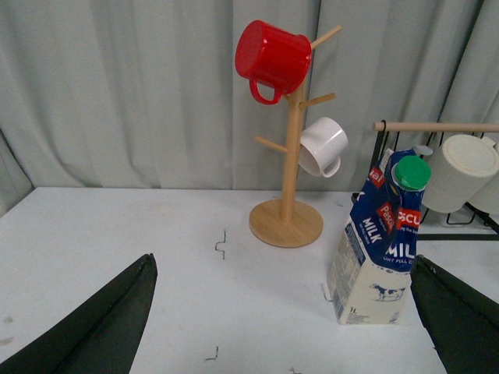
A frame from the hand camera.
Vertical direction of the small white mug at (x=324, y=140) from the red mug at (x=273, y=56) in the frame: down
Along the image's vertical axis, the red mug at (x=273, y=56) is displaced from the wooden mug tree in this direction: up.
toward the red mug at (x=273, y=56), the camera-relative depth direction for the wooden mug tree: closer
